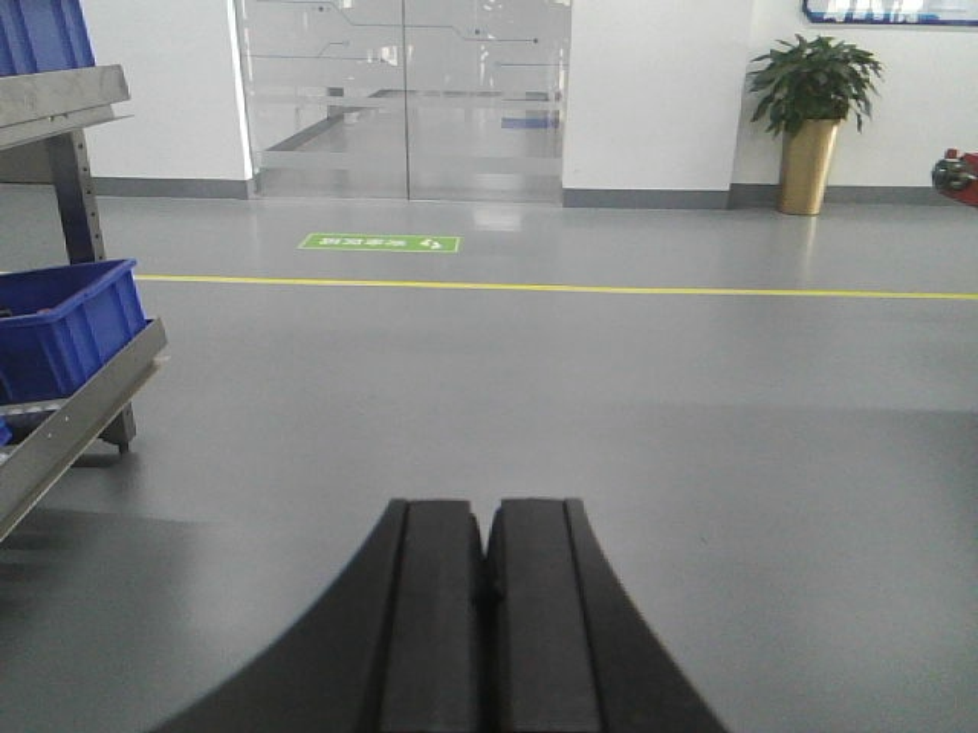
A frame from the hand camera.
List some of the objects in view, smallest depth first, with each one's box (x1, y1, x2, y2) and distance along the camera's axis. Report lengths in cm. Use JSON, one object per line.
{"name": "metal shelf rack", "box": [0, 66, 167, 541], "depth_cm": 137.5}
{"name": "blue plastic bin", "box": [0, 260, 147, 403], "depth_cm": 138.2}
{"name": "green potted plant", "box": [749, 35, 883, 215], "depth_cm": 384.3}

